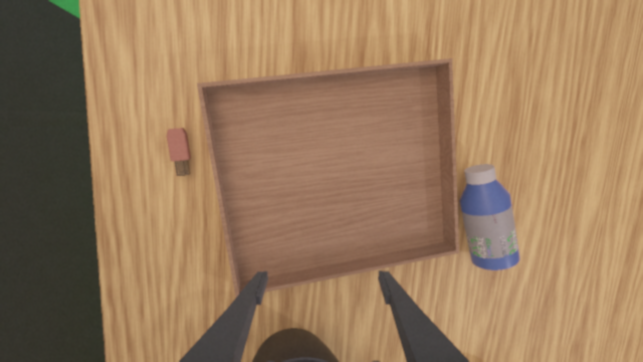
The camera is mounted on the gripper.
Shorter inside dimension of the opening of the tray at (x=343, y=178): 20.1 cm
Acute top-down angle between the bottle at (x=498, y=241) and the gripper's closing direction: 74 deg
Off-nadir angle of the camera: 15 deg
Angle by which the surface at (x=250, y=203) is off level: 0 deg
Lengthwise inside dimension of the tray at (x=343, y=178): 23.9 cm
